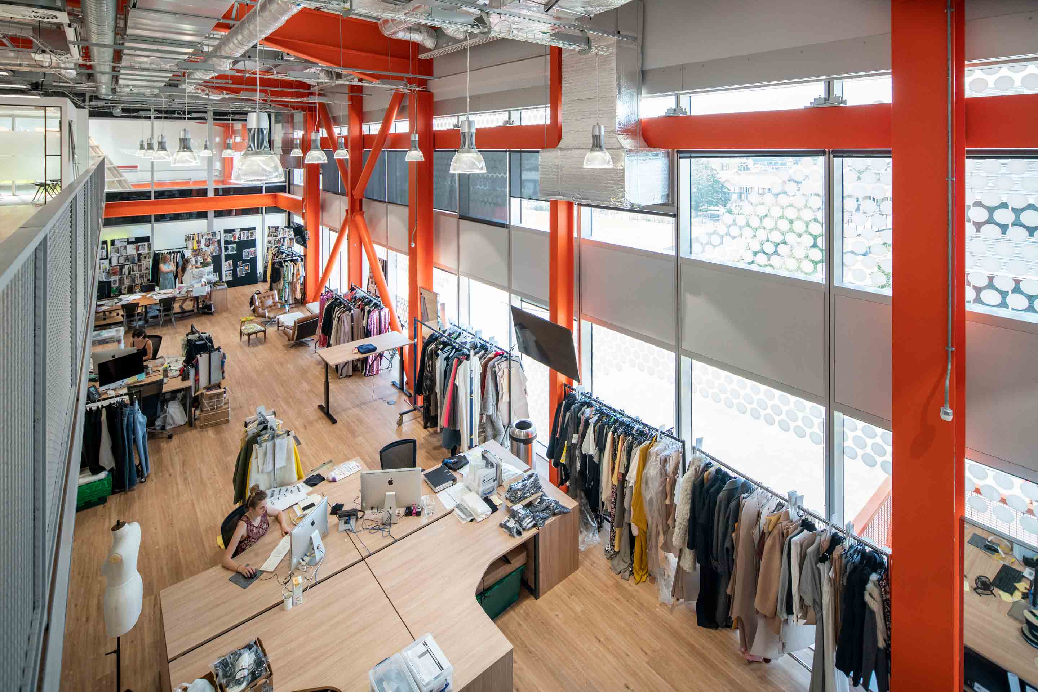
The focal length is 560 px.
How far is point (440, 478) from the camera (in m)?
5.250
